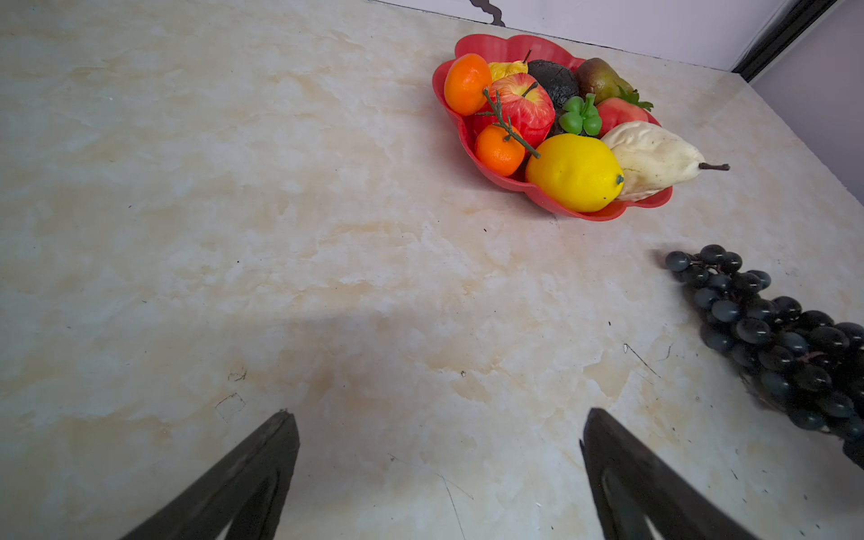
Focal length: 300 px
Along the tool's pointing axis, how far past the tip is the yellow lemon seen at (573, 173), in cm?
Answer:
17.8
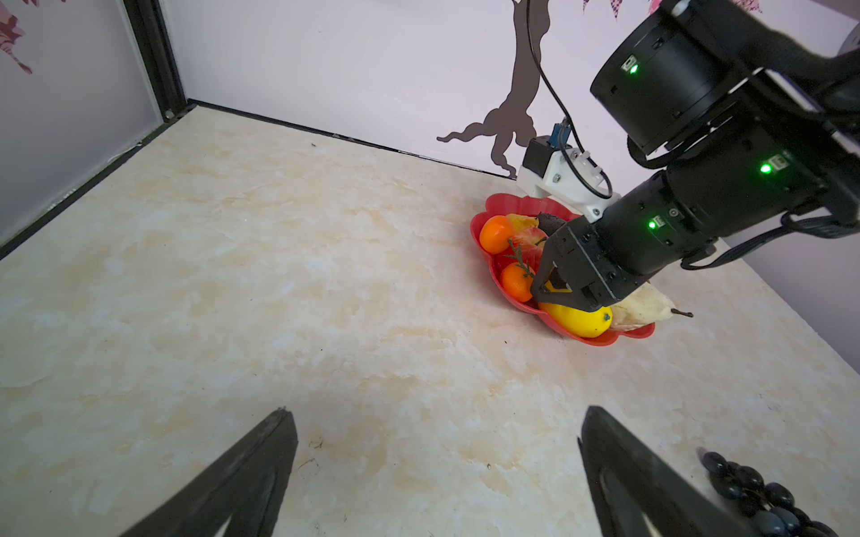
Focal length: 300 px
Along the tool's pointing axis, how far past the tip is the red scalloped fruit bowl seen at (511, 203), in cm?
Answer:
38.3
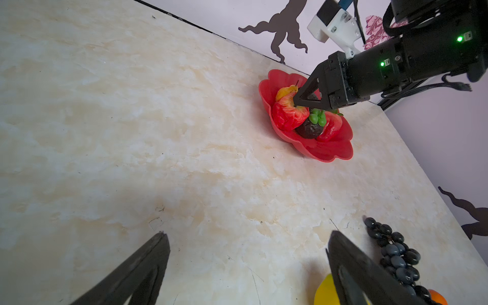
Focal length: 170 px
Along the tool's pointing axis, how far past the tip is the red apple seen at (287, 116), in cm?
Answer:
25.9
